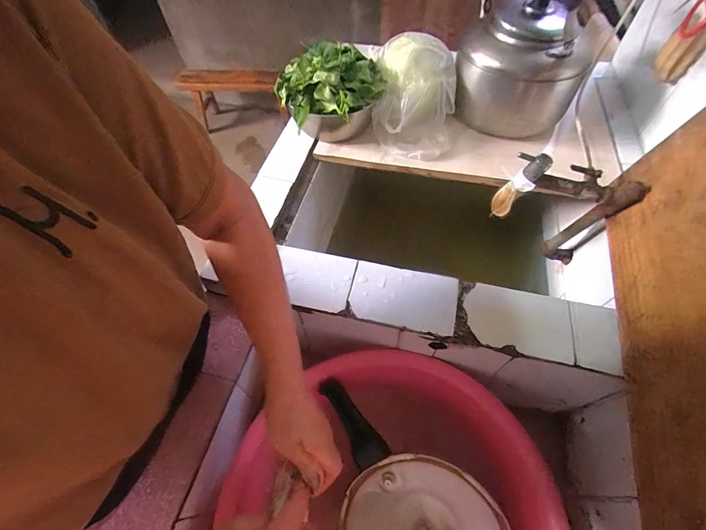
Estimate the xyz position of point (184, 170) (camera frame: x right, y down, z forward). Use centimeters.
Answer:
(-14.0, -7.9, 27.9)

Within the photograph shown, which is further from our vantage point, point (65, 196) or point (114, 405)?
point (114, 405)

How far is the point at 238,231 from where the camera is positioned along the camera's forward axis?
0.36 meters

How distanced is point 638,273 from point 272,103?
2055 millimetres

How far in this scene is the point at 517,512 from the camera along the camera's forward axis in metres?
0.44

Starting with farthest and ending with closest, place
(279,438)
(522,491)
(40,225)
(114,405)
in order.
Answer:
(522,491), (279,438), (114,405), (40,225)

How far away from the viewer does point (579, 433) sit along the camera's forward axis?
0.52 m

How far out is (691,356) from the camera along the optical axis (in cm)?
35.5

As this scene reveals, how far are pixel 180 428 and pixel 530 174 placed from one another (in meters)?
0.59

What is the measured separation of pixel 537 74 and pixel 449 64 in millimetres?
156

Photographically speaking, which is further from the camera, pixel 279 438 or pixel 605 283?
pixel 605 283

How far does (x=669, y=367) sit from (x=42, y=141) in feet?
1.90

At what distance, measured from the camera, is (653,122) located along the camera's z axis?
61.6 cm

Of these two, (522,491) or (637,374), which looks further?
(522,491)

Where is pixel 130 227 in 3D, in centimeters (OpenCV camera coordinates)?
(-15.9, -2.7, 23.8)

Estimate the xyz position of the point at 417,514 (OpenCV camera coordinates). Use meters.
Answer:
(0.091, 0.351, 0.470)

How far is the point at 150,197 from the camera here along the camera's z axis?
0.827ft

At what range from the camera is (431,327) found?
457 mm

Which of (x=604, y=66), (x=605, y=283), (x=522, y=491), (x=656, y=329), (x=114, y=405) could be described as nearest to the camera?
(x=114, y=405)

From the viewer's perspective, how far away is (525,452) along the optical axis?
0.45m

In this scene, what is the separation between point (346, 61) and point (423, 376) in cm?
56.3

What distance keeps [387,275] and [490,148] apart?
1.146 feet

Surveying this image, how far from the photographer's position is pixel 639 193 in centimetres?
47.8
